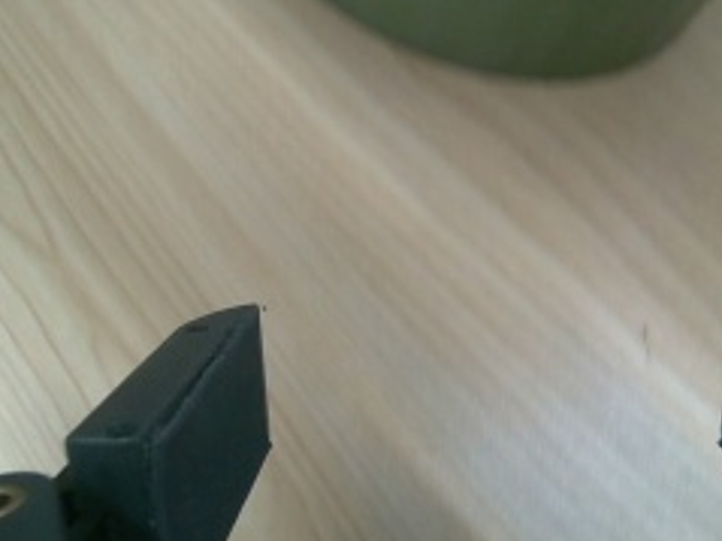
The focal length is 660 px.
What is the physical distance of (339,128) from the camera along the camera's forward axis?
18.1 cm

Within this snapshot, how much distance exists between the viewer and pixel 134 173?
167 millimetres

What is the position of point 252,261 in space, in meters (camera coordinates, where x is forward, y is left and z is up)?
(0.160, 0.025, 0.002)

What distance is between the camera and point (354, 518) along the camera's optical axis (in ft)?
0.449

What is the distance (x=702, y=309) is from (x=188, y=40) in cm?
15.8

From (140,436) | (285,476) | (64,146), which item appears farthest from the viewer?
(64,146)

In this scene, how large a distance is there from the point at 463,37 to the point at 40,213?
11.8cm

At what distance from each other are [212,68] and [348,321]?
81mm

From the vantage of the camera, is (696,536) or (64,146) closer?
(696,536)

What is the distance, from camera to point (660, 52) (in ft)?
0.693

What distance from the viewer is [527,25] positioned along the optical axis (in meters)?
0.178

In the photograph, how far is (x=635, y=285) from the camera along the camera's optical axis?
0.170 metres

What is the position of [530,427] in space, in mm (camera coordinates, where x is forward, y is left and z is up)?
(150, -40, -37)

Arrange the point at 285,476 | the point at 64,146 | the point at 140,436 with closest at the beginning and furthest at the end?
the point at 140,436 < the point at 285,476 < the point at 64,146

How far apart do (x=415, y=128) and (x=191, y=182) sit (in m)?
0.061

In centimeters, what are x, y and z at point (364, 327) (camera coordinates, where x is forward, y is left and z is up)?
(15.6, -0.1, -1.4)

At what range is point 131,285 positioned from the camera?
0.155 metres

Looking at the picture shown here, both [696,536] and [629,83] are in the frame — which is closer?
[696,536]

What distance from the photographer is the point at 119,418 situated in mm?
70

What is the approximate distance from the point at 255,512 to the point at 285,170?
0.084 m

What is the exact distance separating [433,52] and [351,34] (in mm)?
24

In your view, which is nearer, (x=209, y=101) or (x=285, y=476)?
(x=285, y=476)

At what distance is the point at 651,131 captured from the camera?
0.641 feet
